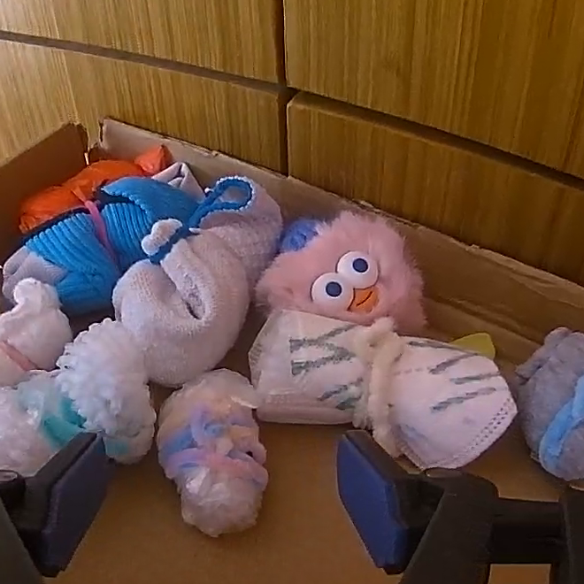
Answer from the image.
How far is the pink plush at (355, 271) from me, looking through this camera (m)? approx. 0.216 m
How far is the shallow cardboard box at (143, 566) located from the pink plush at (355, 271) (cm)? approx. 11.8 cm
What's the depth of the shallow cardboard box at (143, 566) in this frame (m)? approx. 0.180 m
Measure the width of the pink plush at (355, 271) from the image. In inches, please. approx. 2.0 in
